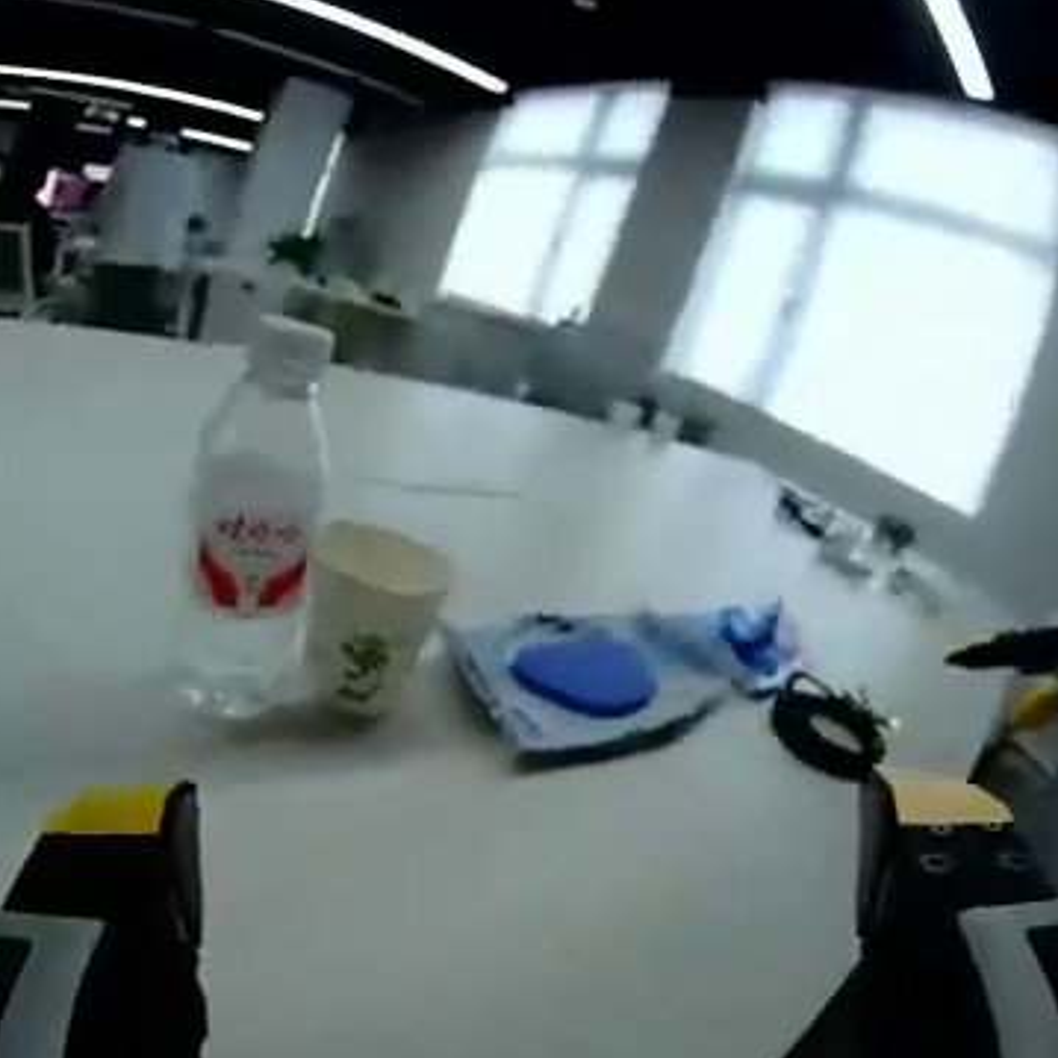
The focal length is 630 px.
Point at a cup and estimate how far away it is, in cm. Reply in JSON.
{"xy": [375, 620], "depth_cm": 26.5}
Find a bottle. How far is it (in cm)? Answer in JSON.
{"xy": [257, 517], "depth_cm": 22.2}
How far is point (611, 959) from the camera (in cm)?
20.1
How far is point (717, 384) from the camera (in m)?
2.84
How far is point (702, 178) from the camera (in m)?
2.90
